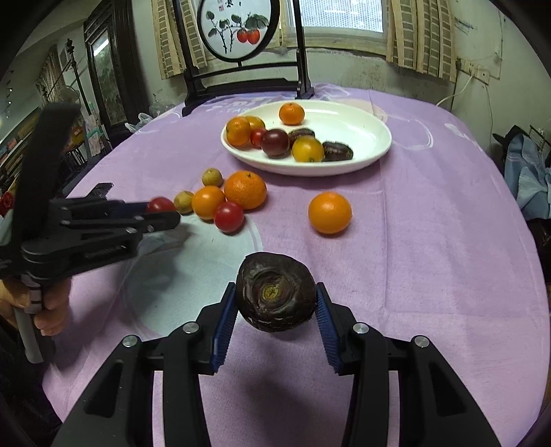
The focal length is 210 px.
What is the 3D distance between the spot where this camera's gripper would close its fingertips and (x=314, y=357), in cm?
5.5

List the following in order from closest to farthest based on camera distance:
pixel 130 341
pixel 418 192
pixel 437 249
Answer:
pixel 130 341, pixel 437 249, pixel 418 192

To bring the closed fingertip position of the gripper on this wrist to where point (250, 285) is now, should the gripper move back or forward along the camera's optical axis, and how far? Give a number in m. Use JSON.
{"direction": "back", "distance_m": 0.020}

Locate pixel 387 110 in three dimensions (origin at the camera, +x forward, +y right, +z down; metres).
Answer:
(0.366, 0.247, -0.278)

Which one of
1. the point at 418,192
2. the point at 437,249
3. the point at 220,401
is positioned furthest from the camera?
the point at 418,192

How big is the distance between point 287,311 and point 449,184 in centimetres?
27.7

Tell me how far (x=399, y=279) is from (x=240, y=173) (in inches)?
7.22

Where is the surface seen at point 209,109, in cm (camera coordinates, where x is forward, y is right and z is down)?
(48.1, -18.3, -33.7)

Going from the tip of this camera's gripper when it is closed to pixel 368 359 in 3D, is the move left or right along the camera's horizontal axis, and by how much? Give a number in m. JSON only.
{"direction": "right", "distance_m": 0.030}

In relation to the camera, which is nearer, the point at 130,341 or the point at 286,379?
the point at 130,341

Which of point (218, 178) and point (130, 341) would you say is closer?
point (130, 341)

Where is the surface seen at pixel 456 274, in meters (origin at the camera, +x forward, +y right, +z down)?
(0.140, 0.166, 0.037)

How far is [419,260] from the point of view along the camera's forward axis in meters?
0.160

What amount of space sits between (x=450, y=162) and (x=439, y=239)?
18.5 cm

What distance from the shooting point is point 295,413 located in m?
0.101

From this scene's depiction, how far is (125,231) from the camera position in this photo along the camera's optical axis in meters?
0.112

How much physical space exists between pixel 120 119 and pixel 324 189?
6.076 feet

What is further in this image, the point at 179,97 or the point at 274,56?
the point at 179,97

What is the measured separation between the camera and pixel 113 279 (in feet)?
0.600

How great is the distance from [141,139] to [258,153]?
0.379 metres

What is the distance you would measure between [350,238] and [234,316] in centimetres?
13.0

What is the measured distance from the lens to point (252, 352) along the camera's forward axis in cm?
13.4

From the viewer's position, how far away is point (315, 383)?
11.4 centimetres

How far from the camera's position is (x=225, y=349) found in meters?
0.080

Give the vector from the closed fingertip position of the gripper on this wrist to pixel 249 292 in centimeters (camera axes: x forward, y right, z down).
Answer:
(-2.1, -1.6, -0.6)

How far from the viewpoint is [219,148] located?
32.4 centimetres

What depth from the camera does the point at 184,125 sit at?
0.433 meters
